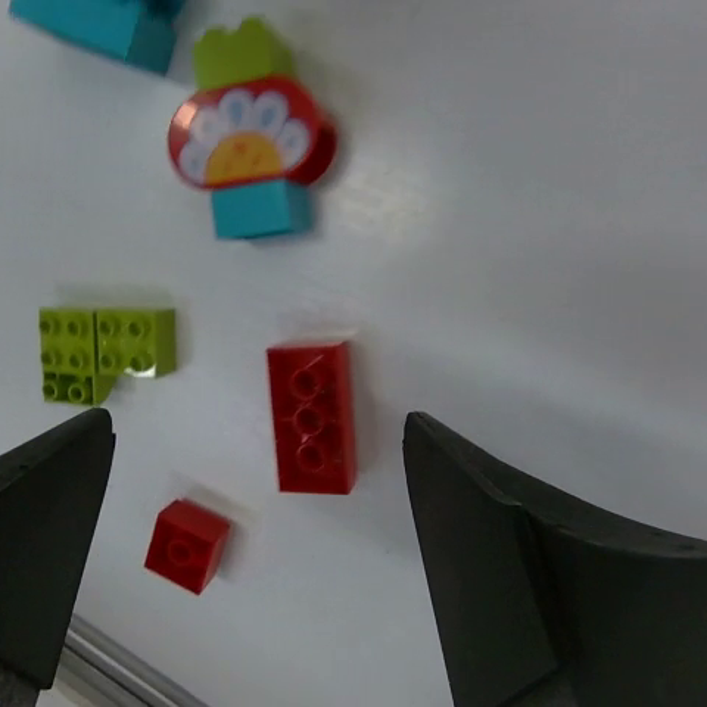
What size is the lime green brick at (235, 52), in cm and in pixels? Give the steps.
Physical span ≈ 3.7 cm
Edge pixels: (193, 59), (285, 44)
Span in pixels = √((285 - 193)² + (59 - 44)²) = 93 px
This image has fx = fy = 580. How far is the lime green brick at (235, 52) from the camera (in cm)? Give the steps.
Depth = focal length × physical span / span in pixels = 580 × 3.7 / 93 = 23.1 cm
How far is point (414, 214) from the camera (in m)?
0.236
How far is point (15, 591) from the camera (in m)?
0.096
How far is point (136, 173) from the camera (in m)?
0.273
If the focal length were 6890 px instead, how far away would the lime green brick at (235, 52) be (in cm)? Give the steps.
Depth = focal length × physical span / span in pixels = 6890 × 3.7 / 93 = 274.1 cm
